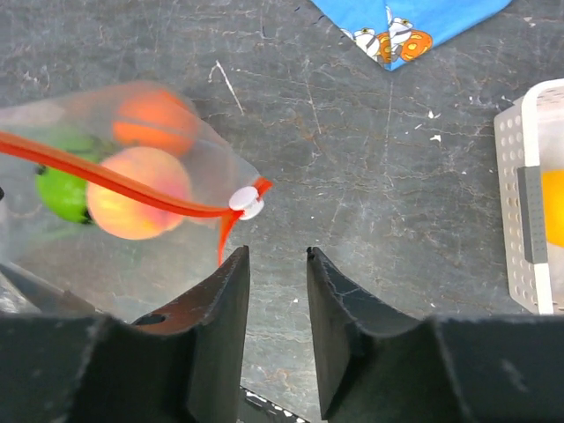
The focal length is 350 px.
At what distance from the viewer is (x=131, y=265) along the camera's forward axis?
416mm

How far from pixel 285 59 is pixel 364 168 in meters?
0.148

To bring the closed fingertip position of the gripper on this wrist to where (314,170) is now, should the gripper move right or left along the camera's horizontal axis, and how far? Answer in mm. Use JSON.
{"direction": "right", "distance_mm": 37}

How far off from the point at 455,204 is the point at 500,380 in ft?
1.209

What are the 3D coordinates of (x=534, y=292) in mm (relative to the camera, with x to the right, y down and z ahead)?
(218, 69, 293)

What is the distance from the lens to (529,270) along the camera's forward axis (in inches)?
12.17

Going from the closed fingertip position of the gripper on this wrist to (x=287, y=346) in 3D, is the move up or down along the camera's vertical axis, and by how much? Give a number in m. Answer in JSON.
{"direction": "down", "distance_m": 0.138}

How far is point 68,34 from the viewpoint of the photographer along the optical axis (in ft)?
1.342

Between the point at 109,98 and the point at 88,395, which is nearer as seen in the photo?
the point at 88,395

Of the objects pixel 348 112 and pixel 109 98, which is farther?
pixel 109 98

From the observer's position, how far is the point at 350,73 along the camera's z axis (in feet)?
1.203

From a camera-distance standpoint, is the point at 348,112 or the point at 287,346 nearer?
the point at 348,112

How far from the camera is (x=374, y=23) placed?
14.07 inches

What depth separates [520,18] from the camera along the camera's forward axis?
341 millimetres

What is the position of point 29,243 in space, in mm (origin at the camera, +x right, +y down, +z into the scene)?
(-322, 40, 434)

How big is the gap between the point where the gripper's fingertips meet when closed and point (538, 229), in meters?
0.243

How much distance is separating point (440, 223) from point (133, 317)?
0.373m

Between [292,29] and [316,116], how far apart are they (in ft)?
0.324

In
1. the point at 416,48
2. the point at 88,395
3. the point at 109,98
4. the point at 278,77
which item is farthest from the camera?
the point at 109,98

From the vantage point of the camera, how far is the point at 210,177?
1.256 ft

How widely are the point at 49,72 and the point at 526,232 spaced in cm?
53.7

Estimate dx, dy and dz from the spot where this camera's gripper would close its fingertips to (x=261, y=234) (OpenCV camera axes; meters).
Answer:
(-0.022, 0.008, 0.242)

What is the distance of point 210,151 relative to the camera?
1.272ft

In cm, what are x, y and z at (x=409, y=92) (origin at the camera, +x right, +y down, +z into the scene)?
(13.4, -12.7, 36.0)

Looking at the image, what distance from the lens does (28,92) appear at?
1.381 ft

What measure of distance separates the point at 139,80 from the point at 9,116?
0.180 meters

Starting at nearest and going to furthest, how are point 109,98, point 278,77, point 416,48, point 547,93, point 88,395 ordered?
1. point 88,395
2. point 547,93
3. point 416,48
4. point 278,77
5. point 109,98
